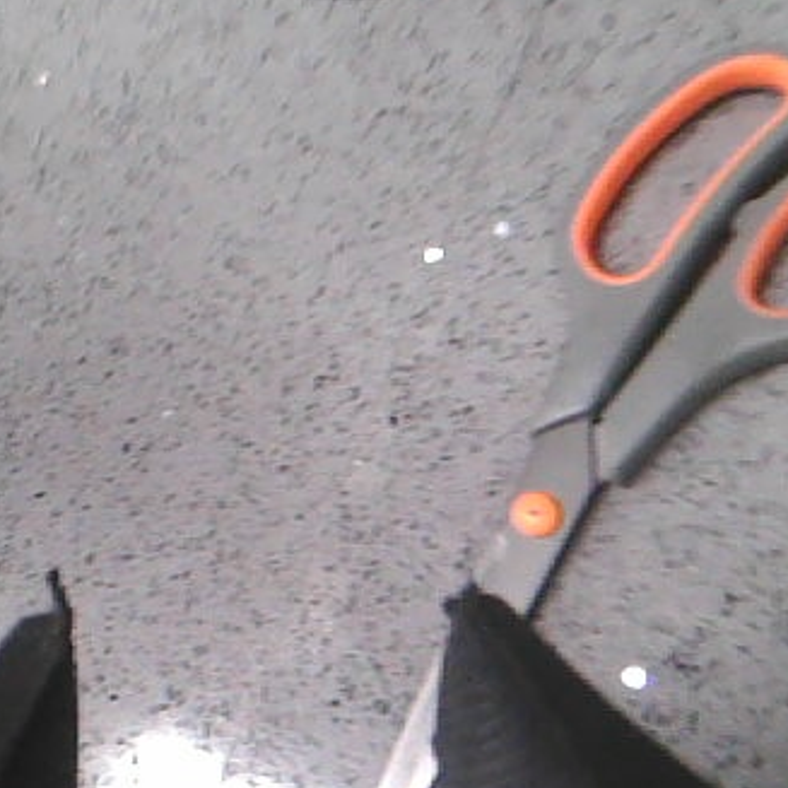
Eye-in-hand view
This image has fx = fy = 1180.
The off-center distance of the scissors from the gripper centerline is 9 cm right.
The approach-axis offset between the TCP and the scissors is 14 cm.
